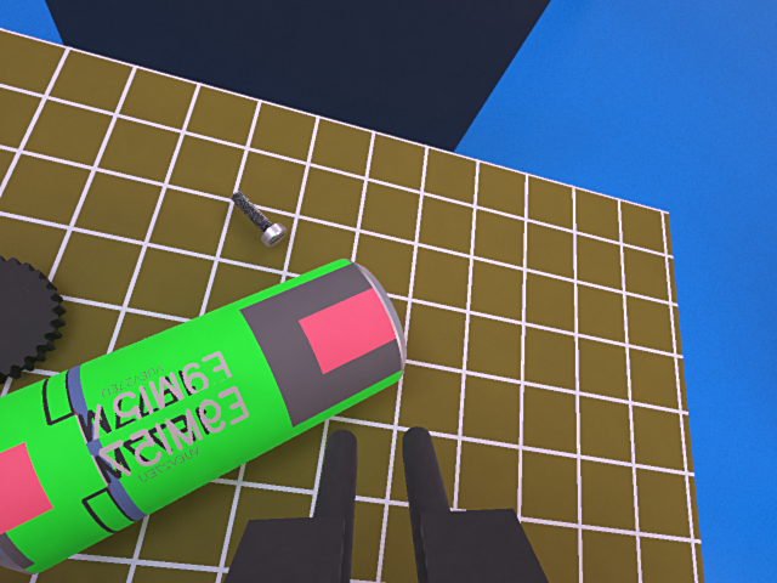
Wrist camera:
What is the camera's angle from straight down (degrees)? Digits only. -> 25
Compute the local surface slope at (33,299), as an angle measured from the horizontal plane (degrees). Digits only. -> 0
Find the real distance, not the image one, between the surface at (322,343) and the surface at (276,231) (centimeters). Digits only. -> 7.4
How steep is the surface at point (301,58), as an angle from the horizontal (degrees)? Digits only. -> 90
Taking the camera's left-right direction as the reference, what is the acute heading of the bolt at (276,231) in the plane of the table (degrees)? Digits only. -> 44
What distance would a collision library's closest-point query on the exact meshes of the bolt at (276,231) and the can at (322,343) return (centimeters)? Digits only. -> 2.9
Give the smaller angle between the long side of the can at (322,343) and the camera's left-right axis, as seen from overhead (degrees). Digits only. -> 29
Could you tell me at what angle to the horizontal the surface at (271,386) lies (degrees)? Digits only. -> 22
